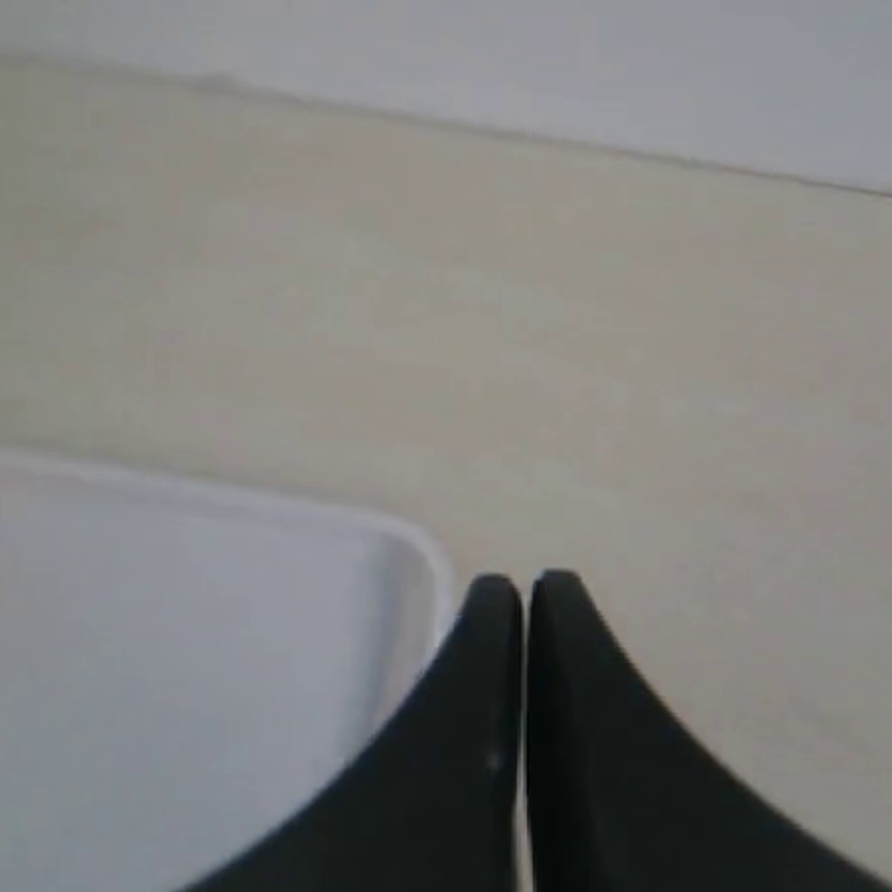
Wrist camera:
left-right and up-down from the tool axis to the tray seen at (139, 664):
0.131 m left, 0.135 m down
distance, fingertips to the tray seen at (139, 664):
0.262 m
